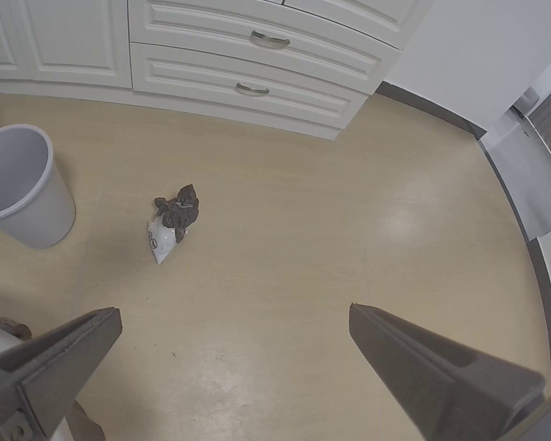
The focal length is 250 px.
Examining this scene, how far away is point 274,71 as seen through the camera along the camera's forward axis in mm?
683

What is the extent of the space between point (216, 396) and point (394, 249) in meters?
0.733

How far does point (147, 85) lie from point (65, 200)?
46.4 centimetres

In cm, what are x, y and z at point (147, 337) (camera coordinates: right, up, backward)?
(-27.9, -27.5, -49.4)

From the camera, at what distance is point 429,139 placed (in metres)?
1.412

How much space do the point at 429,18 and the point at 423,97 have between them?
56.7 cm

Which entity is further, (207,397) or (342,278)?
(342,278)

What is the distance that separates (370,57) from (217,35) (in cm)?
46.8

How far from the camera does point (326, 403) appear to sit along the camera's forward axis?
579 mm

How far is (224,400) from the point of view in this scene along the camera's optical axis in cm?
50.2

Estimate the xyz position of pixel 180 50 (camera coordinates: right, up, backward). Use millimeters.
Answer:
(-260, 486, -572)

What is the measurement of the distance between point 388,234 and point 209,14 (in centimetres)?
91.5

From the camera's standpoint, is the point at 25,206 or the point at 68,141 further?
the point at 68,141

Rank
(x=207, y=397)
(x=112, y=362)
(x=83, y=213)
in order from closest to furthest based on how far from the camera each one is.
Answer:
(x=112, y=362)
(x=207, y=397)
(x=83, y=213)

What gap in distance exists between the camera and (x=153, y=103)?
2.449 ft

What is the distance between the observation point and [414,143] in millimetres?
1306

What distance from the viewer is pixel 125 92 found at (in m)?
0.681

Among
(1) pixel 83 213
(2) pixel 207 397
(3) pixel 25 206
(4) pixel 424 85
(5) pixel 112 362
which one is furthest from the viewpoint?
(4) pixel 424 85

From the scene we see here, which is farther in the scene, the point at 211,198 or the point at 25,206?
the point at 211,198

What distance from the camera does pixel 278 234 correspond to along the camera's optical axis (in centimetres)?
73.4

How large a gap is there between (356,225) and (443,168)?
880 mm

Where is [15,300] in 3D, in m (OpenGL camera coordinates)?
(-0.600, -0.219, -0.383)

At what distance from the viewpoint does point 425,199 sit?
1.099m
